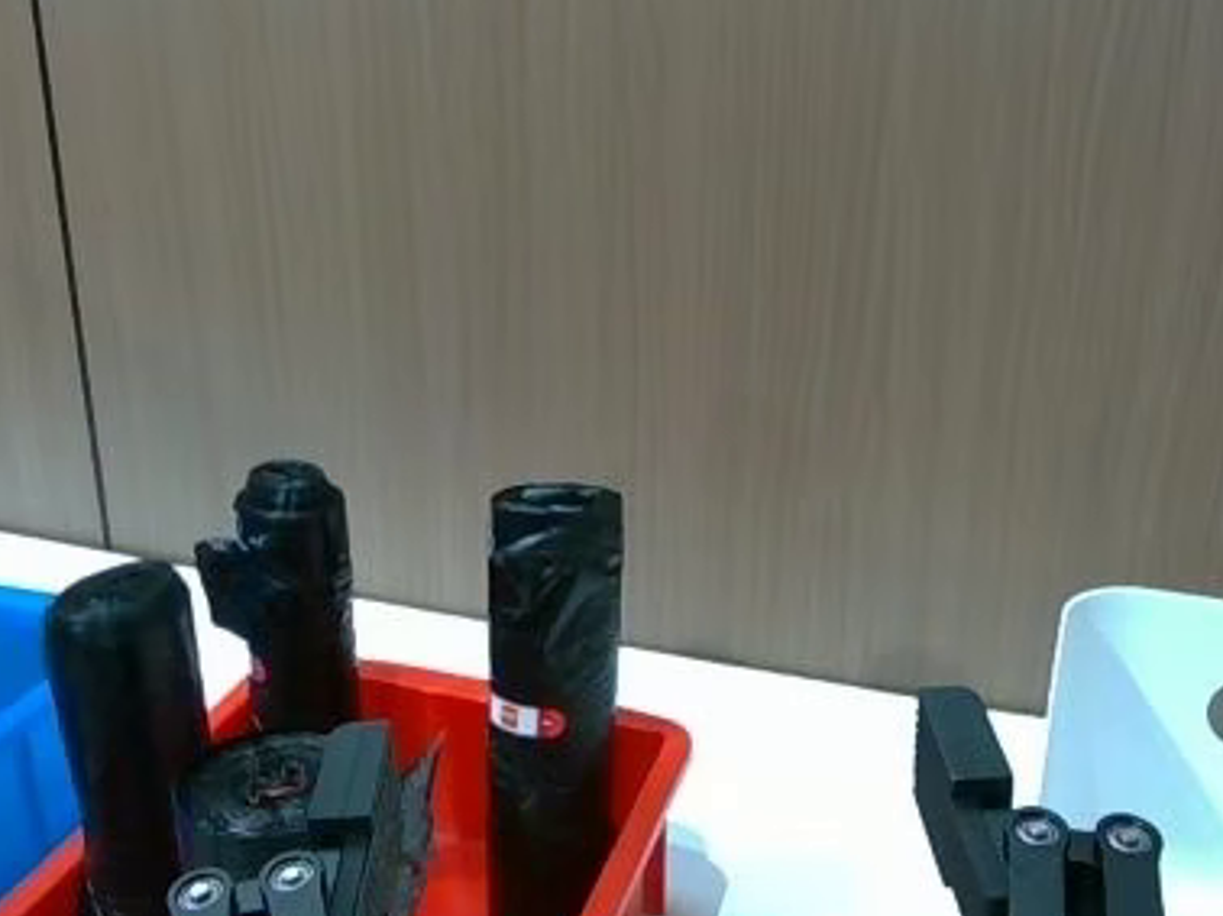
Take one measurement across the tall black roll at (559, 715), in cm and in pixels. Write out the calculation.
True size ≈ 4.0 cm
Edges: (494, 713), (610, 717)
Apparent size = √((610 − 494)² + (717 − 713)²) = 116 px
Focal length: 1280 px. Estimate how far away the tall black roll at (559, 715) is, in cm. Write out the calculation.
Distance from the camera = focal length × true size ÷ apparent size = 1280 × 4.0 ÷ 116 = 44.1 cm
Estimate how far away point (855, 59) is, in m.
0.532
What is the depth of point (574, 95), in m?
0.576
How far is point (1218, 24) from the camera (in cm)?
48.5
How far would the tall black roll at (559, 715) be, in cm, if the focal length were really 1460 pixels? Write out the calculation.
Distance from the camera = focal length × true size ÷ apparent size = 1460 × 4.0 ÷ 116 = 50.3 cm
